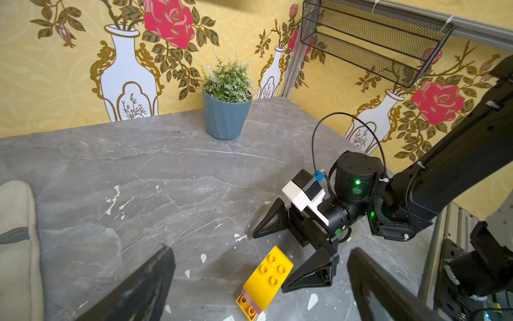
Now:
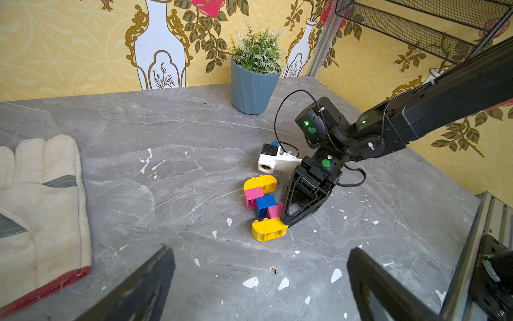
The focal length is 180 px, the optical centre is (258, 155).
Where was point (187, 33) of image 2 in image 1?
[158, 64]
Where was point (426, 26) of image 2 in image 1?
[378, 54]
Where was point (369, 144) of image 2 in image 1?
moved
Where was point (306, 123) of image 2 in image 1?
moved
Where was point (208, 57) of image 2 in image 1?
[180, 85]
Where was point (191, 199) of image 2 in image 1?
[163, 238]
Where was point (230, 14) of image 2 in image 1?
[200, 45]
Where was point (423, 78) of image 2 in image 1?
[381, 98]
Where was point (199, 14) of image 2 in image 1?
[169, 47]
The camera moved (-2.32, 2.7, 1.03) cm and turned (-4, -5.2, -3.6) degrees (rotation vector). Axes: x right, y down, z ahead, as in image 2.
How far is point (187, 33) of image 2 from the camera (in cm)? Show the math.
Same point in image 1: (158, 64)
Lens distortion: small, but non-square pixels can throw off triangulation
Depth ≈ 49.0 cm
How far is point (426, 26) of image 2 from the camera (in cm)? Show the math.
Same point in image 1: (378, 54)
Lens distortion: small, but non-square pixels can throw off triangulation
Depth ≈ 55.2 cm
